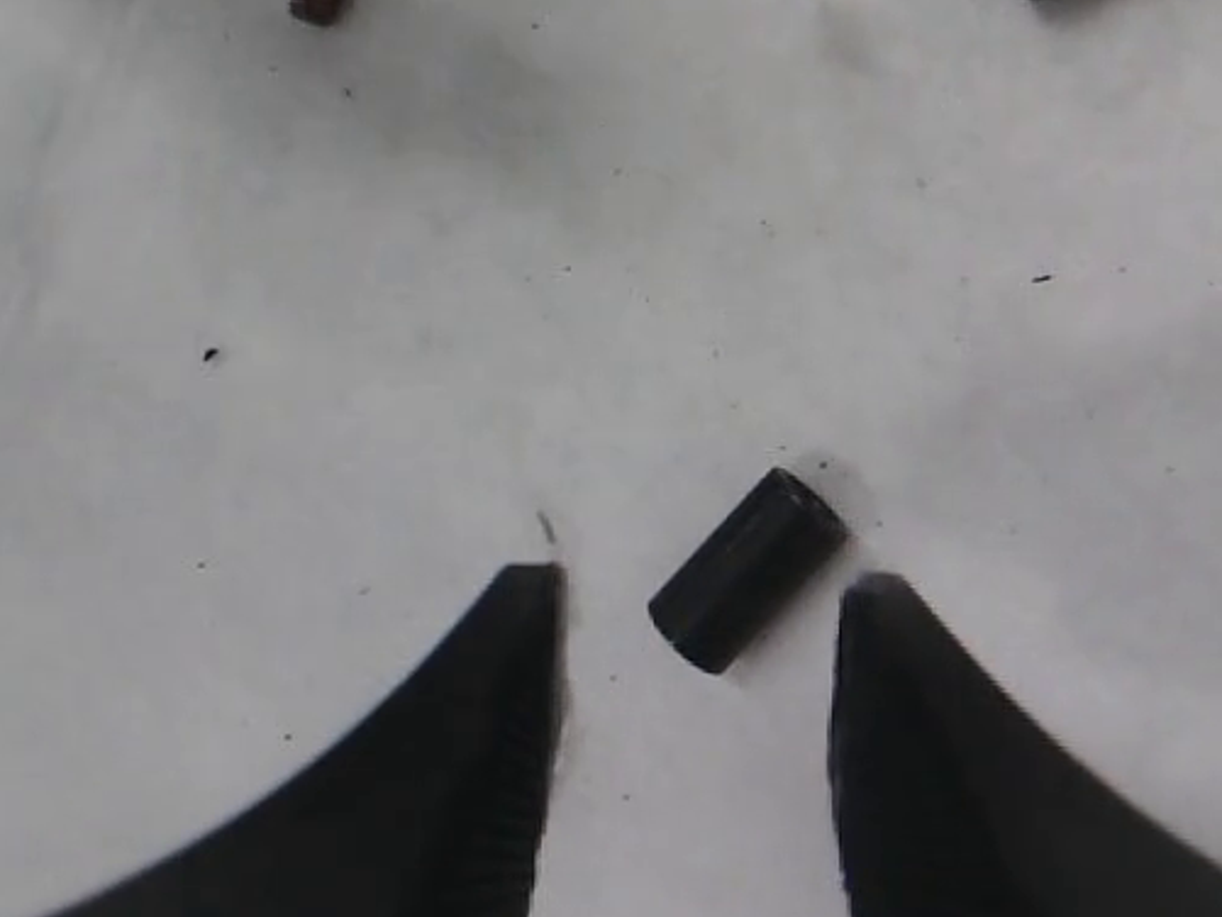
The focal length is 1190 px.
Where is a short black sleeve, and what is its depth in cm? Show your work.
Position in the image: (750, 569)
Edge pixels: (674, 647), (818, 495)
Apparent size = √((818 - 674)² + (647 - 495)²) = 209 px
True size ≈ 3.6 cm
Depth = focal length · true size / apparent size = 1190 · 3.6 / 209 = 20.5 cm
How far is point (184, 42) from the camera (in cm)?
26.1
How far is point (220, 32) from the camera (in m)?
0.258
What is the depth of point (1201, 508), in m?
0.193
